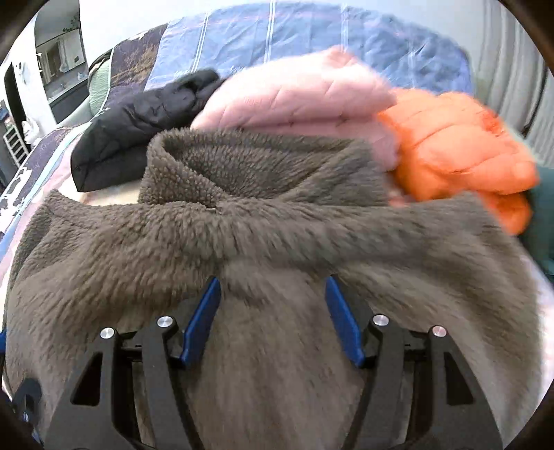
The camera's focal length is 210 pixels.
Question: How far does the camera sit from the collar at [242, 166]?
[A] 435 mm [B] 269 mm [C] 703 mm [D] 166 mm
Answer: D

Question: Is the distance from the camera to pixel [394, 117] smaller than the distance from the camera to pixel [334, 159]?
[A] Yes [B] No
Answer: B

Question: closest to cam between pixel [177, 215] and pixel [388, 324]?
[A] pixel [177, 215] [B] pixel [388, 324]
Answer: B

